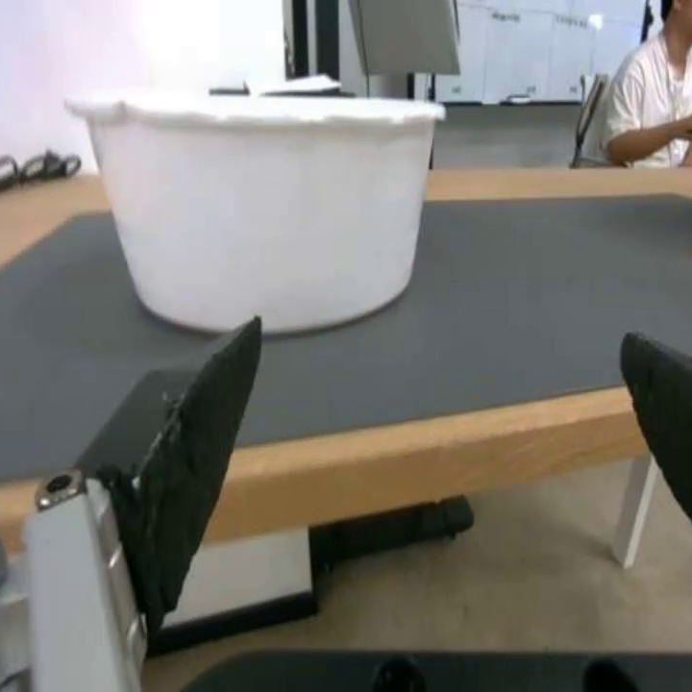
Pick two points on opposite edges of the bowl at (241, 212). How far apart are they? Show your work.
True span ≈ 17.6 cm
Endpoints: (110, 207), (420, 219)
Apparent span = √((420 - 110)² + (219 - 207)²) = 310 px
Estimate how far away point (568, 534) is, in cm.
128.7
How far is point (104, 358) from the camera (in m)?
0.237
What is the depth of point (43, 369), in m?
0.226
